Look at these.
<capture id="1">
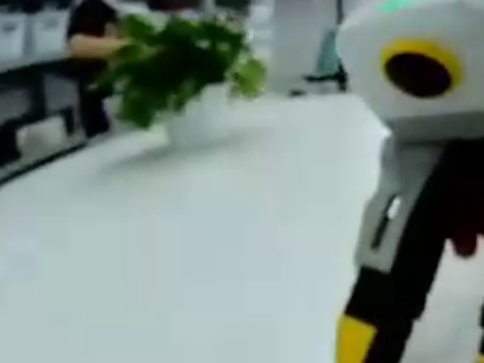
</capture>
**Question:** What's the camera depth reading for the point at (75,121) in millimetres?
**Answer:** 2827 mm.

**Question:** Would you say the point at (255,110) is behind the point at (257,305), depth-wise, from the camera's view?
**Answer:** Yes.

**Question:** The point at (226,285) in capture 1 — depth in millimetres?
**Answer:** 281 mm.

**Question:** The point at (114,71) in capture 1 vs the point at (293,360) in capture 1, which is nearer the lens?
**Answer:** The point at (293,360) in capture 1.

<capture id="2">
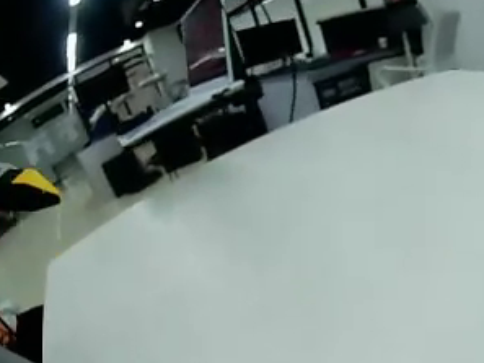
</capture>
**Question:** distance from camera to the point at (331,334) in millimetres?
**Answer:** 182 mm.

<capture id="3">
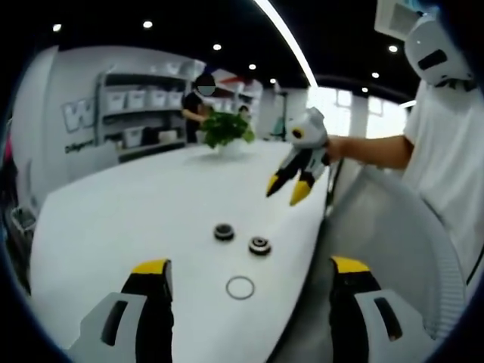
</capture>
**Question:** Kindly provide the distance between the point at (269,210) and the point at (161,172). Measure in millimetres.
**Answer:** 556 mm.

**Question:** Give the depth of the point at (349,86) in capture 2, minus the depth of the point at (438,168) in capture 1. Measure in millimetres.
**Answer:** 1984 mm.

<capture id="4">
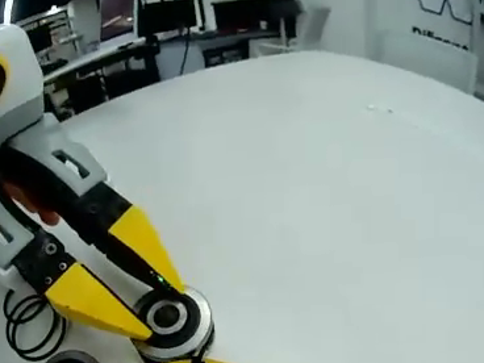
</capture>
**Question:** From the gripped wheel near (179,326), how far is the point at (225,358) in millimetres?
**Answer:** 30 mm.

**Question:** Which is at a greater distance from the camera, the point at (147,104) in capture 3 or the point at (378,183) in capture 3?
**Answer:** The point at (147,104) in capture 3.

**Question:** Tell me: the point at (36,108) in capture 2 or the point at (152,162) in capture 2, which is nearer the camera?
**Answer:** The point at (152,162) in capture 2.

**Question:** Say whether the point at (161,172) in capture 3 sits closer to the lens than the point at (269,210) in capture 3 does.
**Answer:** No.

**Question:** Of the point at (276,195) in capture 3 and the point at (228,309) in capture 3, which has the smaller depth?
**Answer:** The point at (228,309) in capture 3.

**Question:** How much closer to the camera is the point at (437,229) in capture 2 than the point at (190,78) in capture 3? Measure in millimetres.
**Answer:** 1844 mm.

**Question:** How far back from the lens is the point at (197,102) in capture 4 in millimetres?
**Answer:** 444 mm.

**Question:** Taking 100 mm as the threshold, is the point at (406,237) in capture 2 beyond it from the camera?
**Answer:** Yes.

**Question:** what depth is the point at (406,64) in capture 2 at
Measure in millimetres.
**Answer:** 2130 mm.

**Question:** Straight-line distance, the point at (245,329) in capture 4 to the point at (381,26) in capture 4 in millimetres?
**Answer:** 2216 mm.

